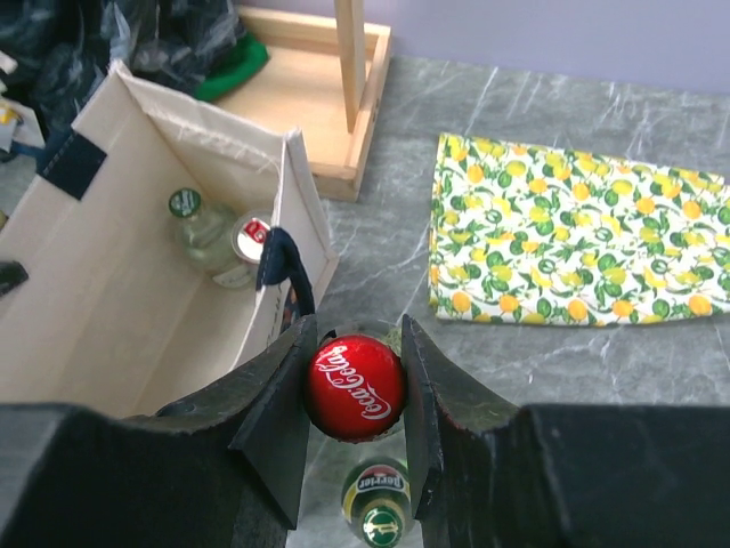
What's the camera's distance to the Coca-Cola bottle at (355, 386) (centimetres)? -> Maybe 11.2 cm.
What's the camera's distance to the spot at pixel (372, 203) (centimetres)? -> Maybe 55.9 cm.
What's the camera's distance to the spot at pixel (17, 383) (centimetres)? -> Maybe 30.5 cm.
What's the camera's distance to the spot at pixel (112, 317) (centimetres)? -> Maybe 38.7 cm.
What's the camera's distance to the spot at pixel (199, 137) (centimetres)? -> Maybe 32.6 cm.
